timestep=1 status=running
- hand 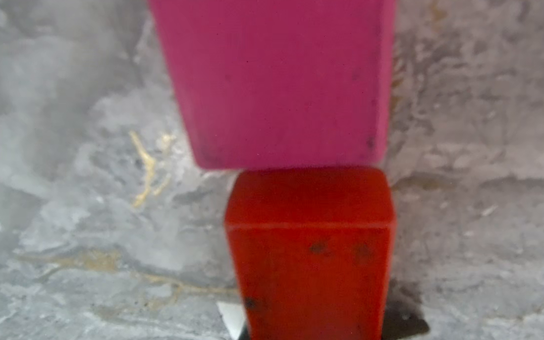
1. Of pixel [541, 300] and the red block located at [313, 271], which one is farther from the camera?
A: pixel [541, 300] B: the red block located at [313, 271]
A
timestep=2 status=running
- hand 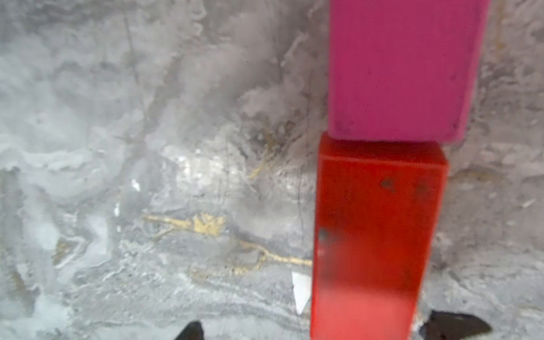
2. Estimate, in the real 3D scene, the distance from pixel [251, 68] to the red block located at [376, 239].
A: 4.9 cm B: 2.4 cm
A
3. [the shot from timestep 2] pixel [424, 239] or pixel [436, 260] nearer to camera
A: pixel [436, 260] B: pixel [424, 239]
B
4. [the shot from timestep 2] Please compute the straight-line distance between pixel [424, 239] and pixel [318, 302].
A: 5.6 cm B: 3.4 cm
B
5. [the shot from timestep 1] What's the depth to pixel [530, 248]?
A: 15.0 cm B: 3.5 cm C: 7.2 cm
C
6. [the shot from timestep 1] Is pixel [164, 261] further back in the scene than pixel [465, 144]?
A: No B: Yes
B
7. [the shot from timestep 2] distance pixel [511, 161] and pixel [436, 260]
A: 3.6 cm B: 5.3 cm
A
